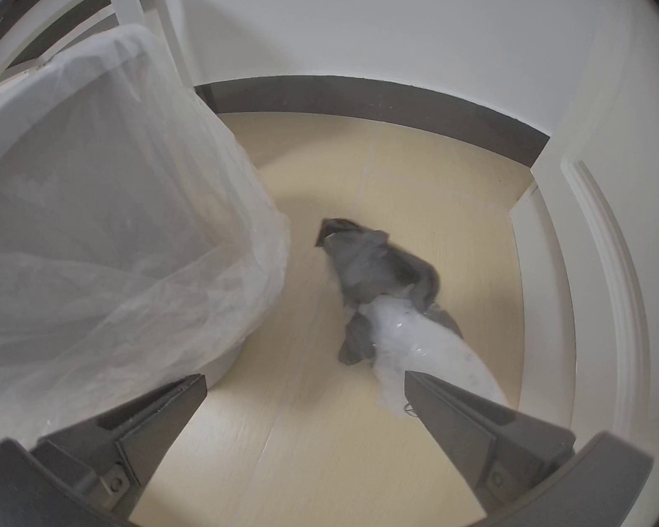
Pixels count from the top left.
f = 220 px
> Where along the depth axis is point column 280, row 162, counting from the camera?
Looks like 35.4 centimetres.
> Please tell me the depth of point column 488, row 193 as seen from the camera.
Depth: 32.8 centimetres.
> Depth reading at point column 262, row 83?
Its depth is about 40.7 centimetres.
